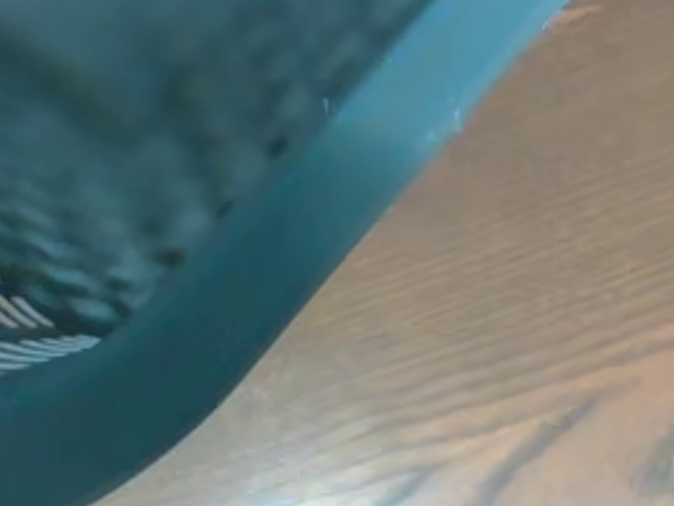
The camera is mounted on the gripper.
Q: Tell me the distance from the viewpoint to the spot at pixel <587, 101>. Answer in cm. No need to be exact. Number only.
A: 43
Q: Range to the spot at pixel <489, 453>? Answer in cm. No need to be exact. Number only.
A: 39
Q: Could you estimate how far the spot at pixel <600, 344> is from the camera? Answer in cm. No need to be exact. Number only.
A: 41
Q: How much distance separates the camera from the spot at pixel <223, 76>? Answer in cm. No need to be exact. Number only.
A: 38
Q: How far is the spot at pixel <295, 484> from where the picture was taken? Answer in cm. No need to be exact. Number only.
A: 38
